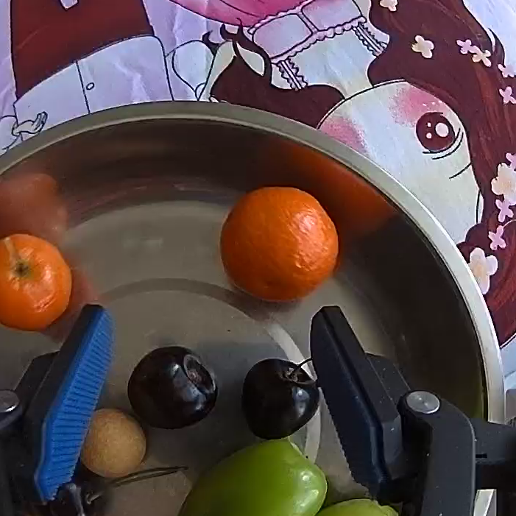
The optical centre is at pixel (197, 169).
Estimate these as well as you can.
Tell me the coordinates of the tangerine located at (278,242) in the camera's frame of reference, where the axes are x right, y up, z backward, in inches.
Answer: (1.0, -0.7, -6.1)
